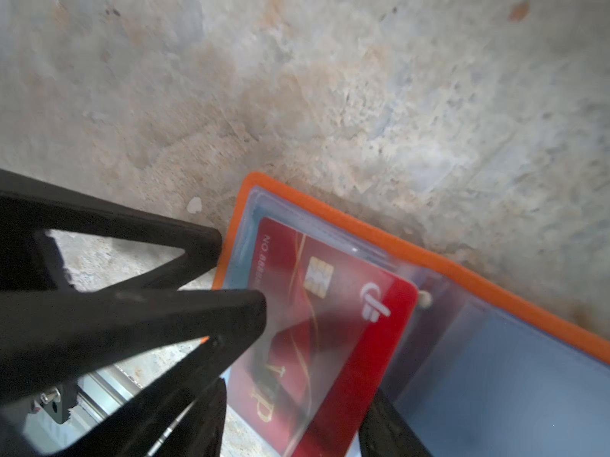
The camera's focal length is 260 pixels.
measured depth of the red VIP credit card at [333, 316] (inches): 3.1
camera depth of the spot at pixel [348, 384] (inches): 3.1
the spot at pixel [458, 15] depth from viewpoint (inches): 2.9
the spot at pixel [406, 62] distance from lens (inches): 3.1
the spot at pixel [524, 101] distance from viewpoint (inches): 2.9
